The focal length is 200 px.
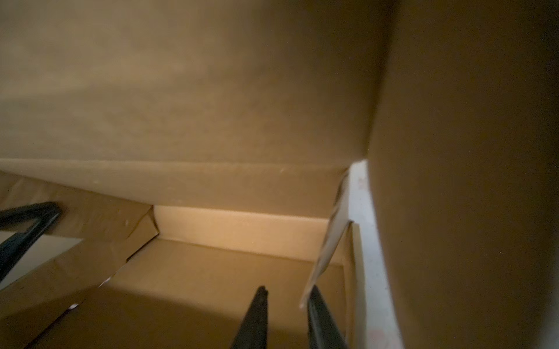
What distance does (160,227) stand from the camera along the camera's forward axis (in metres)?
0.296

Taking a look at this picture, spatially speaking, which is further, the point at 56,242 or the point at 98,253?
the point at 98,253

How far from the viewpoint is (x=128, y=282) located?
0.234 metres

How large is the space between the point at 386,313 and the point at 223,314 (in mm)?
161

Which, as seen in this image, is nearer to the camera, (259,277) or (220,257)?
(259,277)

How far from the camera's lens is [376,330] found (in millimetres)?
178

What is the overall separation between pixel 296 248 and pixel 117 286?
213mm

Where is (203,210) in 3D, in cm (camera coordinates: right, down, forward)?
(-10.8, 3.5, 26.4)

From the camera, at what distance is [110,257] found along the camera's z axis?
238mm

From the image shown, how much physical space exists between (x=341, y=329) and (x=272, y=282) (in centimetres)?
8.0

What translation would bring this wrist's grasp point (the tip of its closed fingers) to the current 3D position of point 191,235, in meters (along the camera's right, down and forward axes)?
(-0.131, 0.020, 0.187)

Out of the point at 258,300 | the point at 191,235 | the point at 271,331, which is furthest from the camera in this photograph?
the point at 191,235

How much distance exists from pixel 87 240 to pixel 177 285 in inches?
4.13

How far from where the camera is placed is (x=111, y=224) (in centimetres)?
24.1

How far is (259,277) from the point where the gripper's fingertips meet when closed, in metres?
0.148

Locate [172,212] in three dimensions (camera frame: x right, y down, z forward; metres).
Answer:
(-0.160, 0.040, 0.282)

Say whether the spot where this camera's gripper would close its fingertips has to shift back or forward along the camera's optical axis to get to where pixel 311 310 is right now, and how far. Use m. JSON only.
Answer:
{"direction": "back", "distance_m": 0.017}

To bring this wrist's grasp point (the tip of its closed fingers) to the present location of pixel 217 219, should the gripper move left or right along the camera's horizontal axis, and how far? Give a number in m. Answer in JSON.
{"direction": "left", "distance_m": 0.088}

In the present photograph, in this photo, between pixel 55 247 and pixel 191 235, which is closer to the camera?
pixel 55 247

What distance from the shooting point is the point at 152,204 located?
283mm

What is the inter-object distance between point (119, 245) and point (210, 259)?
0.114m

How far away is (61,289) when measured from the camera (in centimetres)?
19.9

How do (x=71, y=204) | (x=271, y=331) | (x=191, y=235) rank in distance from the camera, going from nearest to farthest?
1. (x=271, y=331)
2. (x=71, y=204)
3. (x=191, y=235)

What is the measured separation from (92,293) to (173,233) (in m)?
0.099

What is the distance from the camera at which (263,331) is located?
0.077m

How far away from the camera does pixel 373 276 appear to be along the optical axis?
0.670 feet

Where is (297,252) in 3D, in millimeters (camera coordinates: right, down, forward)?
(15, 78, 236)
